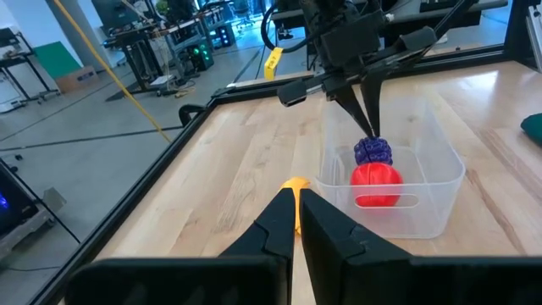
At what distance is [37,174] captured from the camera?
280.7 centimetres

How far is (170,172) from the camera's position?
52.4 centimetres

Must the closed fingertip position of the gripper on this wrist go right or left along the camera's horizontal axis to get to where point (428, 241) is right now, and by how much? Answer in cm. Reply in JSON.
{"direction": "right", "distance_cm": 15.2}

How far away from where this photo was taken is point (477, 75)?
57.7cm

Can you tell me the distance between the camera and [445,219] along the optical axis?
0.271 metres

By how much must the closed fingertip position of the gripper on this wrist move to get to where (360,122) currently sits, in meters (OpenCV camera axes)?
(0.094, -0.058, 0.218)

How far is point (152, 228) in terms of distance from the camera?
0.397 metres

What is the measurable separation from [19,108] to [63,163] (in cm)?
373.5

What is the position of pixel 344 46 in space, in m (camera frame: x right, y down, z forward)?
(0.075, -0.115, 0.288)

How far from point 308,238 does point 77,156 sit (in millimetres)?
3610

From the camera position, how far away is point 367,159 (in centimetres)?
36.0

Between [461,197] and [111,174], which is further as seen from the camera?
[111,174]

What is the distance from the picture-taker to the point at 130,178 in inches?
91.83

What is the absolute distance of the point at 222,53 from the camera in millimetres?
5591

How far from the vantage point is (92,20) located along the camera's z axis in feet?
16.175

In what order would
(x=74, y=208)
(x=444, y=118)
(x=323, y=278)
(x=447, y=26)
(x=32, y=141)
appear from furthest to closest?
(x=32, y=141) → (x=74, y=208) → (x=447, y=26) → (x=444, y=118) → (x=323, y=278)

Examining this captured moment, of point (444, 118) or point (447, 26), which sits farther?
point (447, 26)

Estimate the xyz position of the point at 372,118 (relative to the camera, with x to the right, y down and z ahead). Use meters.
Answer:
(0.116, -0.044, 0.322)

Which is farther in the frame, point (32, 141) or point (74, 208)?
point (32, 141)

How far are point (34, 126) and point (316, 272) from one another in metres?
5.827

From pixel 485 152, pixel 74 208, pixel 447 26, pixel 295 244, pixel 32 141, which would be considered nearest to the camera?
pixel 295 244

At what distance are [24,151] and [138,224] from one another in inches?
170.98

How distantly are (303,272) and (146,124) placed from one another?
3.495 meters

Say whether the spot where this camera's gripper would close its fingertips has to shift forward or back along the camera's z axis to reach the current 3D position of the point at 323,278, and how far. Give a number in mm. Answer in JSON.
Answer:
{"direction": "back", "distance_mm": 34}

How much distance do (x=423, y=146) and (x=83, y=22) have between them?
249.16 inches

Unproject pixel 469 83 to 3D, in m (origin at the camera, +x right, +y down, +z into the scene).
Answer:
(0.402, -0.147, 0.556)

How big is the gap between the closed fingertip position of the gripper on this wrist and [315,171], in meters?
0.322
